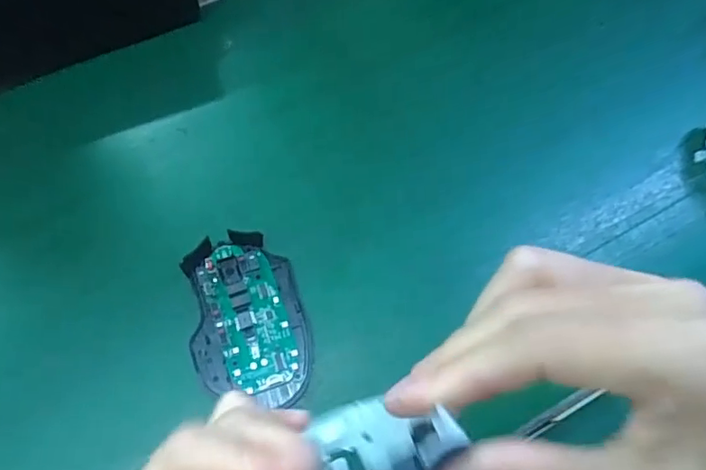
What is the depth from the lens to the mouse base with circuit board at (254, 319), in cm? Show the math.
Edge pixels: (249, 231), (269, 407)
True size across the view ~ 11.4 cm
Size in pixels = sqrt((269 - 249)**2 + (407 - 231)**2) = 177 px
Focal length ~ 530 px
Depth = focal length * true size / size in pixels = 530 * 11.4 / 177 = 34.1 cm
